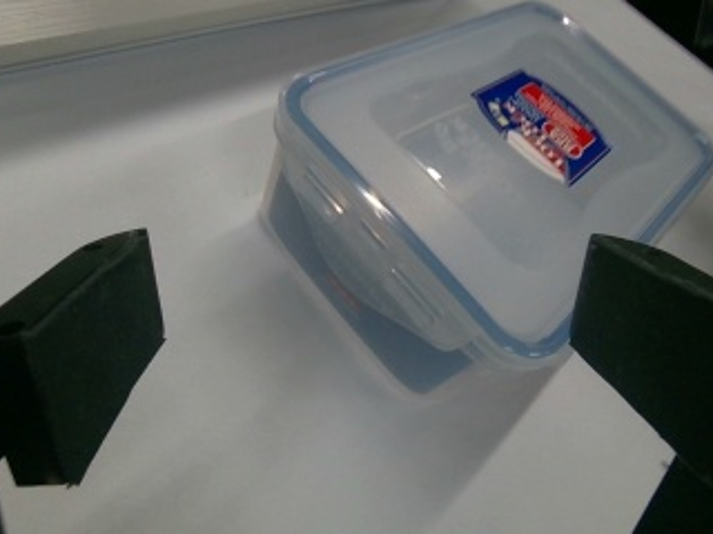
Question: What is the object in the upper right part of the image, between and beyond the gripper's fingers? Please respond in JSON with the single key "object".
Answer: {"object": "clear plastic food container with a lid"}

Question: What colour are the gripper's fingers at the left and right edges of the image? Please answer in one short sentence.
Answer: The gripper's fingers are black.

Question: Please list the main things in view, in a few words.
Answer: Lidded plastic container, two gripper fingers, white surface

Question: Which is at less depth: the spot at (266, 201) or the spot at (435, 281)? Tell me briefly.
Answer: The spot at (435, 281) is the nearer one.

Question: Find the real distance, not the image one, between the spot at (266, 201) and the container located at (486, 176). Tell me briefly.
Answer: Estimated: 9.6 centimetres.

Question: What's the distance from my viewpoint to the container located at (486, 176)? Tell me briefly.
Answer: It's roughly 16.5 centimetres from the lens.

